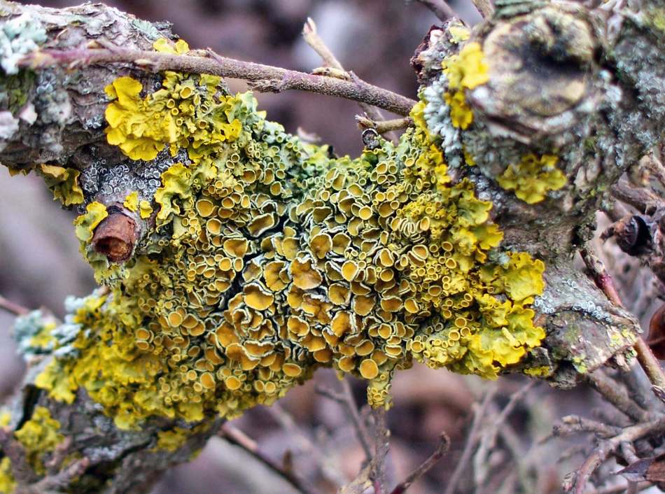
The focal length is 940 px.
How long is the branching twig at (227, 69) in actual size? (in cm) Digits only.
5.5

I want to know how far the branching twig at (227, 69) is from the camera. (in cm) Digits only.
13.2

